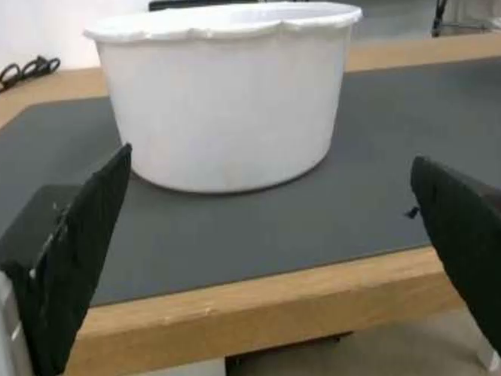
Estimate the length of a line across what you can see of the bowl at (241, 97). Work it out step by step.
Physical size: about 17.8 cm
Opposite edges: (111, 105), (340, 92)
Size in the image = sqrt((340 - 111)^2 + (105 - 92)^2) = 229 px
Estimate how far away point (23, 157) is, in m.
0.349
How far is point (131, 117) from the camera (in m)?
0.269
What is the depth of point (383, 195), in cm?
26.0
